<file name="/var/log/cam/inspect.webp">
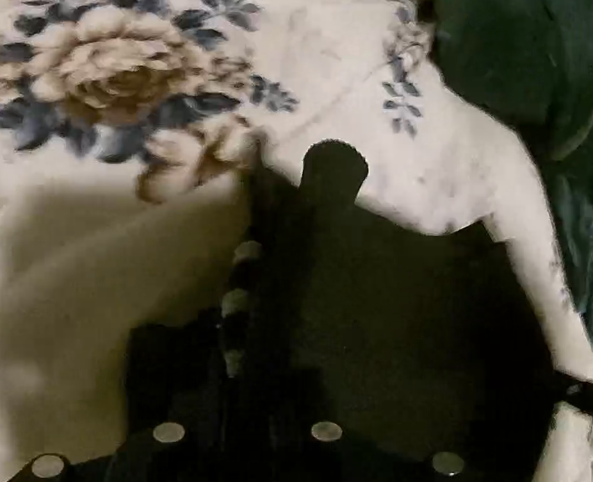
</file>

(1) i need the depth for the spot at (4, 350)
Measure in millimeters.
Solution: Approx. 115 millimeters
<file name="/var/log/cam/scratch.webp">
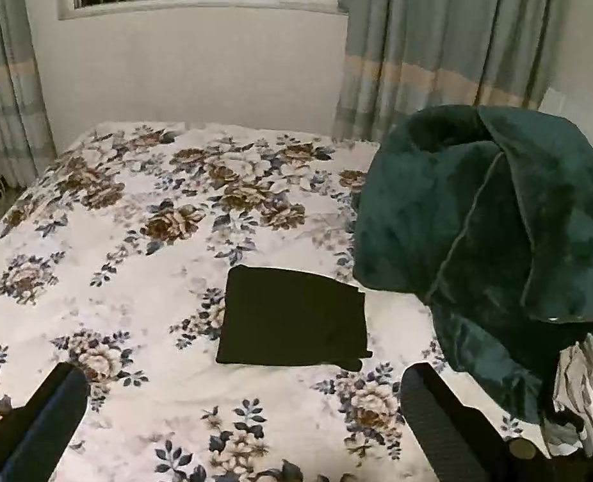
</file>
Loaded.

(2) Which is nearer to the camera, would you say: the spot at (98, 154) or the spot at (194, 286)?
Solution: The spot at (194, 286)
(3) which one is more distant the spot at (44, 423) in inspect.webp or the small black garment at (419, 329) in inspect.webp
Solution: The small black garment at (419, 329) in inspect.webp
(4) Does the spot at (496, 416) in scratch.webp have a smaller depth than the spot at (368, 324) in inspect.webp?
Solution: Nope
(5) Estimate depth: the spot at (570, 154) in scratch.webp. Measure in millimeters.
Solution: Approx. 853 millimeters
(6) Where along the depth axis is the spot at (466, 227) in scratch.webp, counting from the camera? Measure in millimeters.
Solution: Approx. 885 millimeters
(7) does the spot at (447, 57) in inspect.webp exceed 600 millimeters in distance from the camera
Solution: Nope
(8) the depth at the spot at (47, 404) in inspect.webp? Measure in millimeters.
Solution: Approx. 117 millimeters
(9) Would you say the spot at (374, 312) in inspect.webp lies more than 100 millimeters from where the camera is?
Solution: Yep
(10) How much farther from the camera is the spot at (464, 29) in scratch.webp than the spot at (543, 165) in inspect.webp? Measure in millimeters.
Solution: 902 millimeters
